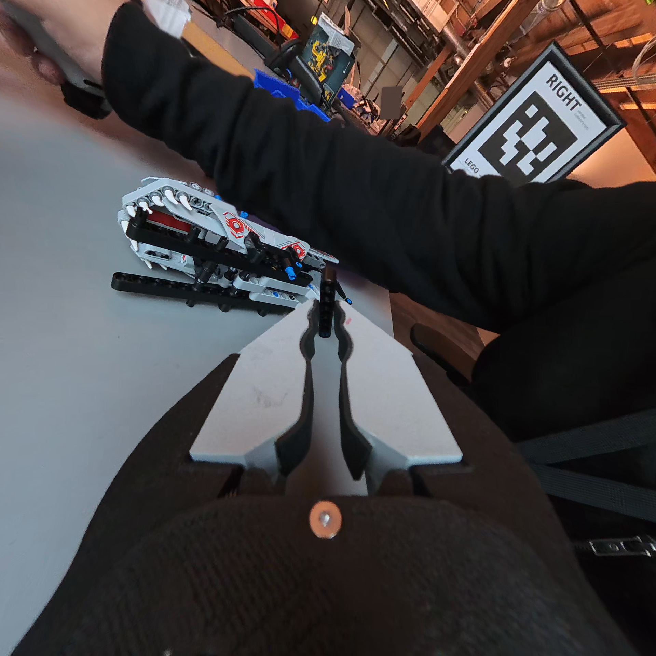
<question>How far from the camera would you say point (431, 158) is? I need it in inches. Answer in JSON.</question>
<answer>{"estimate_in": 11.4}</answer>
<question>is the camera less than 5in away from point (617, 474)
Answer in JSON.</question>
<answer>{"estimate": false}</answer>
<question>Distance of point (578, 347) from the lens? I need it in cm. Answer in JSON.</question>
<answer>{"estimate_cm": 24.0}</answer>
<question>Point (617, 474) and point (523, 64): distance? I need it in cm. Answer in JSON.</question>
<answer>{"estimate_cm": 692.5}</answer>
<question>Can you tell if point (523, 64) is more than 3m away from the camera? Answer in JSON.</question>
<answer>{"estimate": true}</answer>
